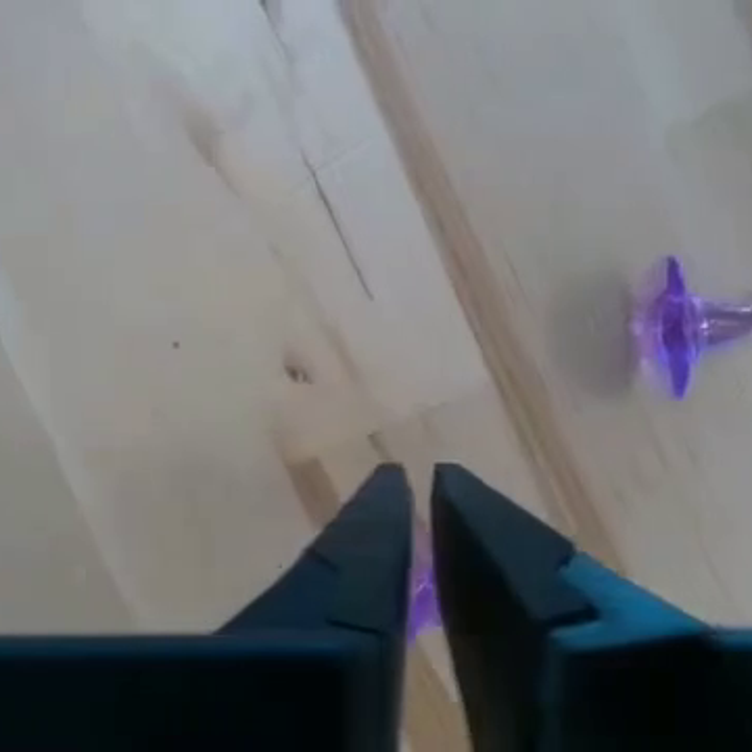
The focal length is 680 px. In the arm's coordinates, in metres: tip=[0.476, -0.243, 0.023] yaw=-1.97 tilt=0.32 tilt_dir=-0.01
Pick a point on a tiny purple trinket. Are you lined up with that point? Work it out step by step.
Tiny purple trinket: at (686, 322)
Spot straight below the gripper: (431, 465)
Error right in the image ~ 0.046 m
Error up in the image ~ 0.027 m
Image right, in the arm's axes = (cos(yaw), sin(yaw)) = (cos(-1.97), sin(-1.97)) = (-0.389, -0.921)
Image up, in the arm's axes = (-sin(yaw), cos(yaw)) = (0.921, -0.389)
Move = error right * image right + error up * image up = 0.046 * (-0.389, -0.921) + 0.027 * (0.921, -0.389) = (0.007, -0.053) m
Target = tip + move = (0.476, -0.243) + (0.007, -0.053) = (0.483, -0.296) m
Length of the move = sqrt(0.007**2 + (-0.053)**2) = 0.053 m
Lined up (within 0.02 m)? 0.053 >= 0.02, so no
